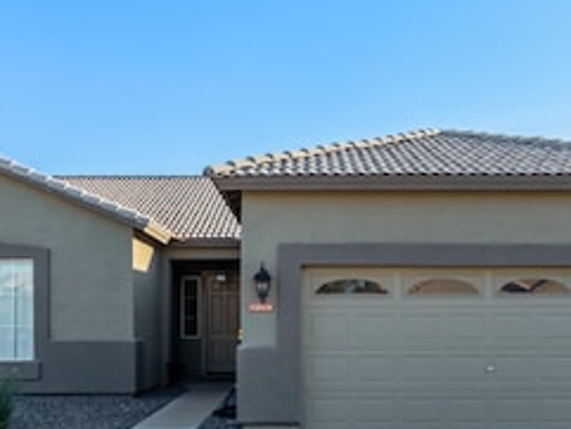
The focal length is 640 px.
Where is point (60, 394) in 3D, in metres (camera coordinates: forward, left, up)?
(12.05, 4.30, -3.50)

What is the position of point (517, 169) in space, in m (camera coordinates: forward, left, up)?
(8.92, -3.23, 0.57)

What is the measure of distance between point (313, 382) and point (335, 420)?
603 millimetres

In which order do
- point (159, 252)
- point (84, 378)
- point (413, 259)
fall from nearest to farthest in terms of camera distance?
point (413, 259) → point (84, 378) → point (159, 252)

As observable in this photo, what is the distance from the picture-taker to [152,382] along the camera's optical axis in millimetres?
13353

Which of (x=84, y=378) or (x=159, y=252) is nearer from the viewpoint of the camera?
(x=84, y=378)

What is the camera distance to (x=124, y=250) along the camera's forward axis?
1256 centimetres

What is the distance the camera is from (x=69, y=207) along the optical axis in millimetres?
12724

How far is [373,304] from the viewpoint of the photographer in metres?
8.87

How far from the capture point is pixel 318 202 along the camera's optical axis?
29.7 feet

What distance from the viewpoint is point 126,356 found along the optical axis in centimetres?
1218

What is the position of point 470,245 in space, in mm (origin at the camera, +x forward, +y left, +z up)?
(8847, -2580, -472)

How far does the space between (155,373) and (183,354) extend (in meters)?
1.95

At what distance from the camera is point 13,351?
12.3 meters

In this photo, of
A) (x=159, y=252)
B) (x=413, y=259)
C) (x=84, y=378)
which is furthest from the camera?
(x=159, y=252)

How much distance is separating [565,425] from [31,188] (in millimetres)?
10404

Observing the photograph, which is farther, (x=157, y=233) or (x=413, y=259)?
(x=157, y=233)

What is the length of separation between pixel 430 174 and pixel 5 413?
22.2 feet

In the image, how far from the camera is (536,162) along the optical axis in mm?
9366

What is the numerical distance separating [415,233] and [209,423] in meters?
4.19

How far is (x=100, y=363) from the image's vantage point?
1214 centimetres

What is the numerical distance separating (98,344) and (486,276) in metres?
7.44
